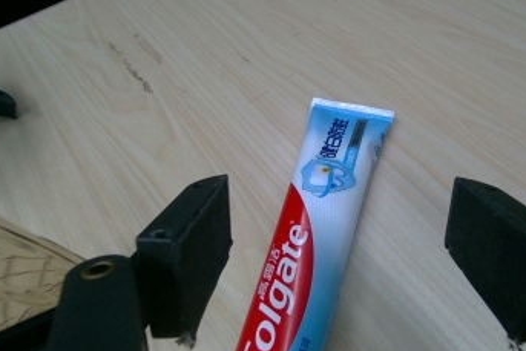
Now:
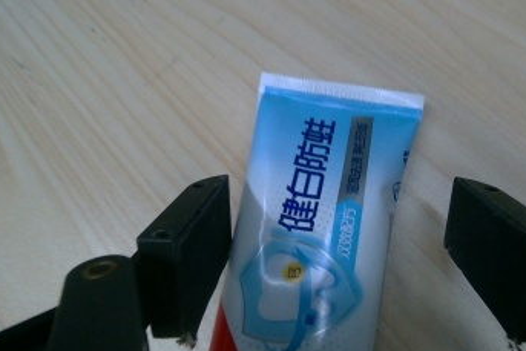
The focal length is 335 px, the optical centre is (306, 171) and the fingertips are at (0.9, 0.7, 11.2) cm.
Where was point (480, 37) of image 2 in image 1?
[427, 89]
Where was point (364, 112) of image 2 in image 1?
[363, 117]
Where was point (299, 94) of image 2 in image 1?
[332, 107]
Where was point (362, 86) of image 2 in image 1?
[363, 106]
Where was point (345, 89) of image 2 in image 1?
[355, 106]
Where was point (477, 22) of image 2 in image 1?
[426, 81]
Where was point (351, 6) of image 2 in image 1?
[360, 71]
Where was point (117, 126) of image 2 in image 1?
[233, 121]
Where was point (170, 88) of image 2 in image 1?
[262, 104]
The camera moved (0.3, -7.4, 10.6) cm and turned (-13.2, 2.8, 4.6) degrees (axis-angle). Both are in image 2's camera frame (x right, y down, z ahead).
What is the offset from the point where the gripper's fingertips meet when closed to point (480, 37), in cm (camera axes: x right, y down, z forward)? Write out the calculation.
Match in image 1: (427, 89)
Lens distortion: small
With the camera's turn undone = (427, 89) rotated by (13.2, -2.8, -4.6) degrees = (408, -7)
Parallax in x = 408 − 480 = -72 px
Pixels from centre = 408 − 306 = 102 px
Depth = (focal length × move right − pixels from centre × move ahead) / parallax = (335 × 0.3 − 102 × 10.6) / (-72) = (100.5 − 1081.2) / (-72) = -980.7 / (-72) = 13.6 cm
Right of the camera = (x − centre x) × depth / focal length = (480 − 306) × 13.6 / 335 = 7.1 cm
Down from the camera = (y − centre y) × depth / focal length = (37 − 171) × 13.6 / 335 = -5.4 cm
Offset = (right, down, depth) − fingertips = (7.1, -5.4, 13.6) − (0.9, 0.7, 11.2) = (6.2, -6.1, 2.4) cm
Would closing now pinch that exact spot? no
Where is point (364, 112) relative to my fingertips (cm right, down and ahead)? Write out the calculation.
Match in image 1: (363, 117)
Lens distortion: small
With the camera's turn undone = (363, 117) rotated by (13.2, -2.8, -4.6) degrees = (342, 30)
Parallax in y = 30 − 112 = -82 px
Pixels from centre = 30 − 171 = -141 px
Depth = (focal length × move down − pixels from centre × move ahead) / parallax = (335 × (-7.4) − (-141) × 10.6) / (-82) = (-2479 − (-1494.6)) / (-82) = -984.4 / (-82) = 12.0 cm
Right of the camera = (x − centre x) × depth / focal length = (364 − 306) × 12.0 / 335 = 2.1 cm
Down from the camera = (y − centre y) × depth / focal length = (112 − 171) × 12.0 / 335 = -2.1 cm
Offset = (right, down, depth) − fingertips = (2.1, -2.1, 12.0) − (0.9, 0.7, 11.2) = (1.2, -2.8, 0.8) cm
Would closing now pinch that exact spot? no
